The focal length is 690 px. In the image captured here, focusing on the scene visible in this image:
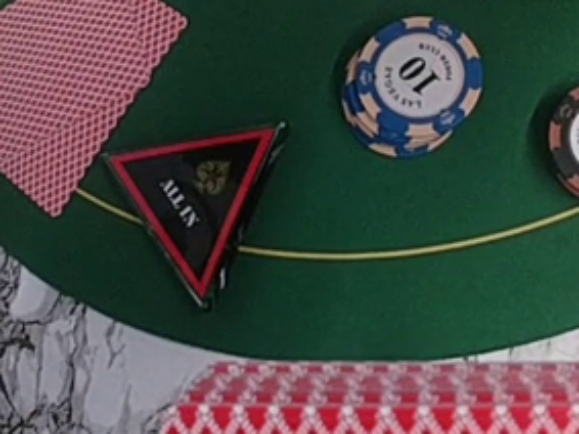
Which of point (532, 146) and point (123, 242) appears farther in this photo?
point (123, 242)

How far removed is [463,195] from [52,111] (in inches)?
6.27

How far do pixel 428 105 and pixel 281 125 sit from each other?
5.0 centimetres

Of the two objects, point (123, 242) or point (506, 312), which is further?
point (123, 242)

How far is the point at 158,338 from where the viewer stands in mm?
247

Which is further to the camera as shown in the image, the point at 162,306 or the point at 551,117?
the point at 162,306

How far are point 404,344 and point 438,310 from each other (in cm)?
1.7

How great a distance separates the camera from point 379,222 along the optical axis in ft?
0.753

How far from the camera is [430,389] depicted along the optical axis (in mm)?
70

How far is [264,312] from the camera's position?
23.6 cm

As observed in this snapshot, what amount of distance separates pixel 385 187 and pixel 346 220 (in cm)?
1.7

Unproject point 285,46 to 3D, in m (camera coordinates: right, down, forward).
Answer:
(-0.003, -0.060, 0.241)

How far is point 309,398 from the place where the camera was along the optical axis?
7.0cm

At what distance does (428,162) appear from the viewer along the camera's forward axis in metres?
0.227

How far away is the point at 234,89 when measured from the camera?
0.802 feet

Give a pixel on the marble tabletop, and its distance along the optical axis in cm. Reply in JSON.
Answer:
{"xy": [43, 426], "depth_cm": 25.7}

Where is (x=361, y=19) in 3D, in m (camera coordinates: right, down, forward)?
(0.023, -0.069, 0.236)

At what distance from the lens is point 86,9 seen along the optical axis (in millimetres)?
261
